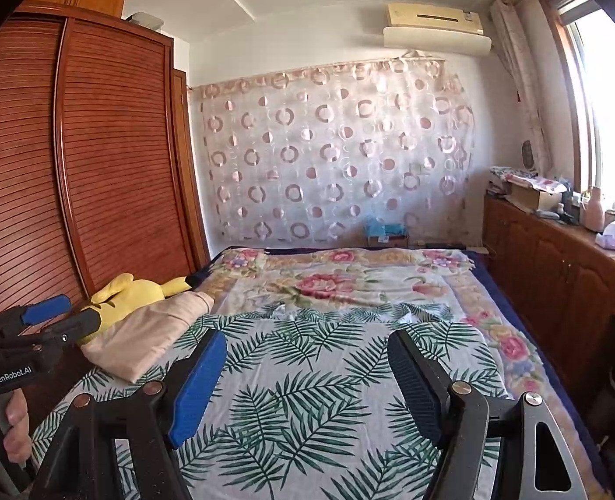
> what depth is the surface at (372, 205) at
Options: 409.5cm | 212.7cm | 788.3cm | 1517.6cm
212.7cm
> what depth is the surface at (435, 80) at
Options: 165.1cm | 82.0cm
165.1cm
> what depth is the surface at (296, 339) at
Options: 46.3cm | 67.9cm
46.3cm
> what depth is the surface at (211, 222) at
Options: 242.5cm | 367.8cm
242.5cm
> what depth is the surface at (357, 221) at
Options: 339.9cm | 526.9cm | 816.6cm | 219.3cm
219.3cm
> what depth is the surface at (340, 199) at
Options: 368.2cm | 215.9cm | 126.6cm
215.9cm
